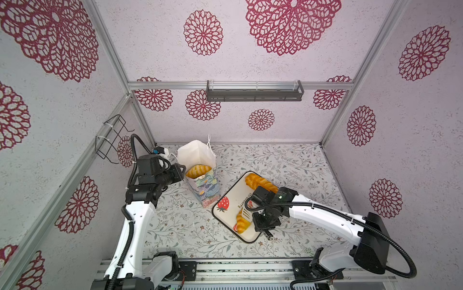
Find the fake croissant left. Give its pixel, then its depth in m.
(196, 170), 0.934 m
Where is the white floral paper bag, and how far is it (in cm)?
(200, 165), 94.5 cm
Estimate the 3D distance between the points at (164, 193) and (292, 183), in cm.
73.3
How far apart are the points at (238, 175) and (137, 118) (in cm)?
69.5
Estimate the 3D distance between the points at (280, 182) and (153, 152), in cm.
71.2
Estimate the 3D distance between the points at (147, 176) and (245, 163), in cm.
68.5
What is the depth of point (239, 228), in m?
0.842
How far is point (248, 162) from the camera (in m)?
1.143
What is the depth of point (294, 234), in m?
0.859
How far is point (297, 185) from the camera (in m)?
1.036
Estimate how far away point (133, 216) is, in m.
0.462
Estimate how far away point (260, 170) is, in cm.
110.1
